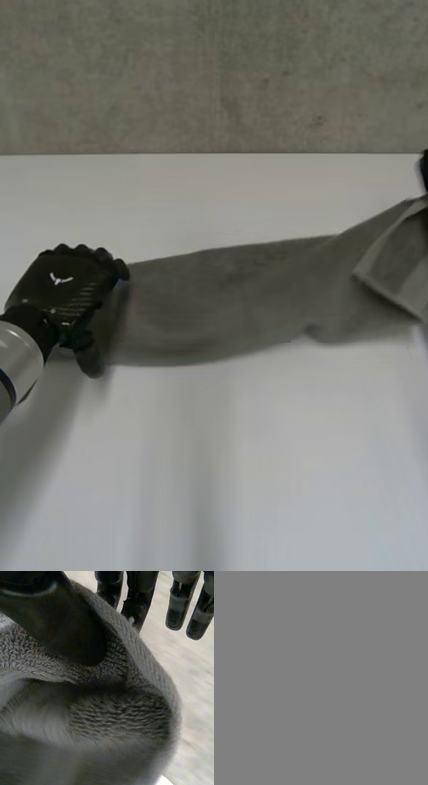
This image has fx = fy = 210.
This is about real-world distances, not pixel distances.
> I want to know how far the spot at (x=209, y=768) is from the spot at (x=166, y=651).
321 mm
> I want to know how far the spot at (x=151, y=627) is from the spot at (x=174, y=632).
66 mm
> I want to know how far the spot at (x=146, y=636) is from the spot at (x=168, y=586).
147 mm
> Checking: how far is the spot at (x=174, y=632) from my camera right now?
550 mm
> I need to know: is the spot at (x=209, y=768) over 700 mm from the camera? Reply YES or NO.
NO
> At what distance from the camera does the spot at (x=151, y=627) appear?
574 mm
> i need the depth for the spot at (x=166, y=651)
555 mm
